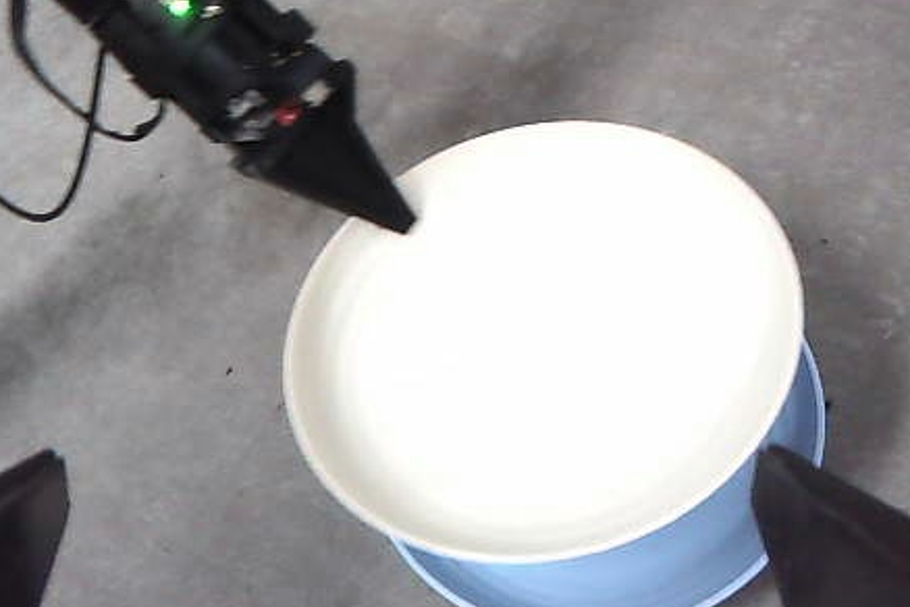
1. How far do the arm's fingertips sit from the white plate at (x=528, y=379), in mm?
255 mm in a straight line.
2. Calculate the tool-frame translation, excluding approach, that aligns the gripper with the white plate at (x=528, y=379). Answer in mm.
Move the gripper 47 mm to the right and 110 mm down.
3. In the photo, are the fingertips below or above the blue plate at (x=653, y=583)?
In the photo, the fingertips are above the blue plate at (x=653, y=583).
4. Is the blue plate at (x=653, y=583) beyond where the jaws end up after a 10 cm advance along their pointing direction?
yes
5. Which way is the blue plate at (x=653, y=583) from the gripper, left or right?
right
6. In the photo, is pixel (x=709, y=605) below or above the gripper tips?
Pixel (x=709, y=605) appears below the gripper tips in the photo.
